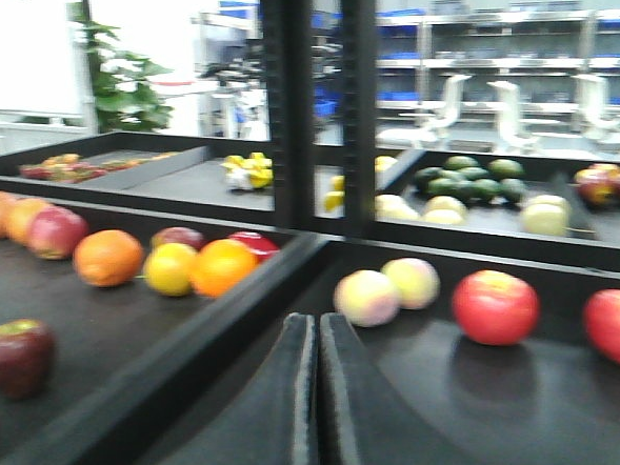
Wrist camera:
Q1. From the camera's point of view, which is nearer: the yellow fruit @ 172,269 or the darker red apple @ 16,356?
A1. The darker red apple.

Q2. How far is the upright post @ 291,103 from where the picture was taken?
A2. 861 millimetres.

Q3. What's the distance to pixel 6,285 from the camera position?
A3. 866 millimetres.

